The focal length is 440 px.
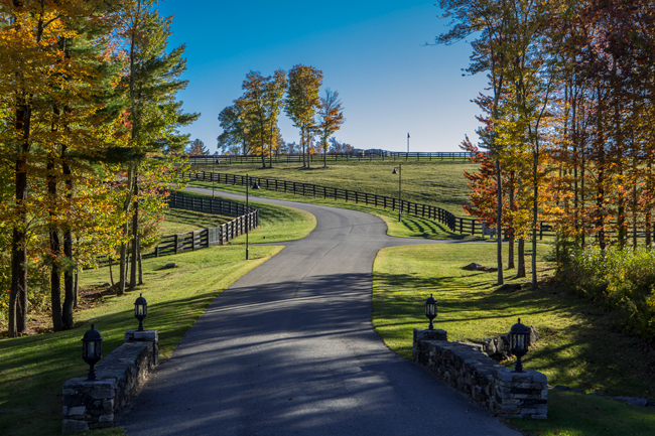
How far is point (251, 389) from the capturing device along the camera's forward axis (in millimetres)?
8062

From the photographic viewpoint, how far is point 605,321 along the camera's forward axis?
12.9m

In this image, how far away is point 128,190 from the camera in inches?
771

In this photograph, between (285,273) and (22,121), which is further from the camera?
(285,273)

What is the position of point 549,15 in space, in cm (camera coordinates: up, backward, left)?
(770, -1683, -845)

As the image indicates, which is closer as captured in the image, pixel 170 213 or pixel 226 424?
pixel 226 424

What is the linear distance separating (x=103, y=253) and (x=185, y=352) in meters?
9.67

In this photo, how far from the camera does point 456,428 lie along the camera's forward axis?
6609 millimetres

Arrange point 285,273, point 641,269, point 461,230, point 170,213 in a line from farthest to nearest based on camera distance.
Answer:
1. point 170,213
2. point 461,230
3. point 285,273
4. point 641,269

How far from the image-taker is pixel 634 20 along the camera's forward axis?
42.0 ft

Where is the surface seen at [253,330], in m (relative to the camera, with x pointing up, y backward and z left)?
(-3.06, -12.01, 2.01)

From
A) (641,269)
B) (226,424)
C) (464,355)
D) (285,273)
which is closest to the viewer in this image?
(226,424)

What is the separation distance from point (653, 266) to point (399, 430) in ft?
33.4

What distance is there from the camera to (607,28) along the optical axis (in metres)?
14.6

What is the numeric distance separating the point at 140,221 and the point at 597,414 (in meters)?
20.3

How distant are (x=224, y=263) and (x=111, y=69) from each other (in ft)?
38.8

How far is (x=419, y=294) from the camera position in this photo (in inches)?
676

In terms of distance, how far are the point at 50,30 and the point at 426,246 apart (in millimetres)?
23850

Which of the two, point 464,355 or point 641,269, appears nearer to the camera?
point 464,355

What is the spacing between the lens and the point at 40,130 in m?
14.5

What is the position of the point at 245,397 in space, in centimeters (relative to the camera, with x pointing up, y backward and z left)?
(-312, -771, 143)

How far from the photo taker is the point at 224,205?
157 ft

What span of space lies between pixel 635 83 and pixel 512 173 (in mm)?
6912
